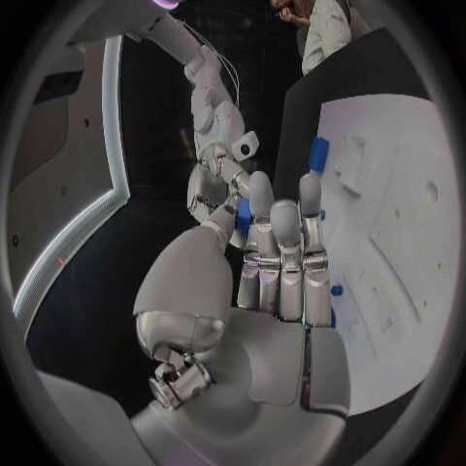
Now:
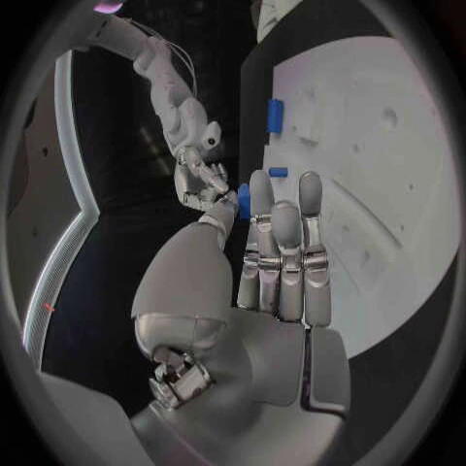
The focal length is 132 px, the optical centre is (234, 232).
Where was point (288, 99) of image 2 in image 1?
[335, 142]
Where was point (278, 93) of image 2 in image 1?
[324, 132]
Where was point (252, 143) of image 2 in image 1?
[290, 173]
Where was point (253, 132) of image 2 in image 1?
[292, 162]
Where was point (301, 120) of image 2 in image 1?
[347, 169]
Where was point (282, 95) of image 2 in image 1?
[329, 136]
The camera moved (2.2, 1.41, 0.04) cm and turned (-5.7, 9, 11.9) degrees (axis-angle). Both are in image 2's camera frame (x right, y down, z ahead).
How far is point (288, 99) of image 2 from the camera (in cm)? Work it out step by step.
In image 1: (335, 142)
Lens distortion: too large to triangulate
Depth ~ 19.2 cm
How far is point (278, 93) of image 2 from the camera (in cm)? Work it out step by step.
In image 1: (324, 132)
Lens distortion: too large to triangulate
Depth ~ 21.7 cm
